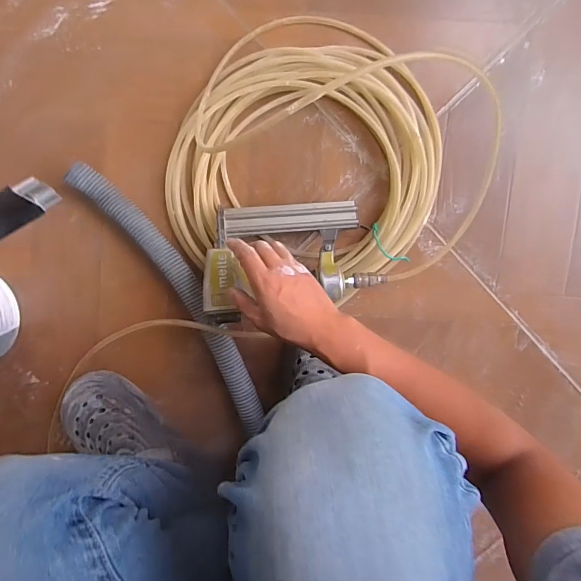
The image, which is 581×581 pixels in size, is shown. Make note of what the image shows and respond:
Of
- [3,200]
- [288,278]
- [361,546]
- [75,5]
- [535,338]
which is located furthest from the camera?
[535,338]

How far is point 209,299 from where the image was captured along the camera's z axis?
54.0cm

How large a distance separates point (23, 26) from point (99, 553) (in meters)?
0.684

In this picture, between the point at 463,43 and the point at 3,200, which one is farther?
the point at 463,43

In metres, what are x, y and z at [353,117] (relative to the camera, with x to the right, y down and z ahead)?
(0.096, -0.264, 0.584)

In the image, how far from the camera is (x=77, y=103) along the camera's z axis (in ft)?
1.876

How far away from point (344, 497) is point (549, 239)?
590 mm

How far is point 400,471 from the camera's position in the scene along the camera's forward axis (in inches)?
8.29

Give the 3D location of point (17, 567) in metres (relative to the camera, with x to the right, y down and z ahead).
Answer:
(-0.139, 0.140, 0.213)

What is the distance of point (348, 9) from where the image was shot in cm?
55.8

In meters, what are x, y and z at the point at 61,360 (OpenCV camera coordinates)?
(-0.369, 0.110, 0.644)

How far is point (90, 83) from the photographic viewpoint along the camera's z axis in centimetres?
56.9

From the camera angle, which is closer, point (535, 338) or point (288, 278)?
point (288, 278)

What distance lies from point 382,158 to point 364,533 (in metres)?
0.518

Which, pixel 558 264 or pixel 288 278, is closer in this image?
pixel 288 278

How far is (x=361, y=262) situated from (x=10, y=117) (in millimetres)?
573

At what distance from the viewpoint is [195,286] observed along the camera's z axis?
60.4 cm

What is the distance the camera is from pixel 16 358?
0.646 meters

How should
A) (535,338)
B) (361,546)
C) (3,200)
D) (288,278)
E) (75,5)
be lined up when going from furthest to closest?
(535,338)
(75,5)
(288,278)
(3,200)
(361,546)

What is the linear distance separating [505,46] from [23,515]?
74.9cm

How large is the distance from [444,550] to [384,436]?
0.202 feet

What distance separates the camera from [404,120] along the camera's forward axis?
555 millimetres

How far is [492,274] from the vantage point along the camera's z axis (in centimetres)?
62.7
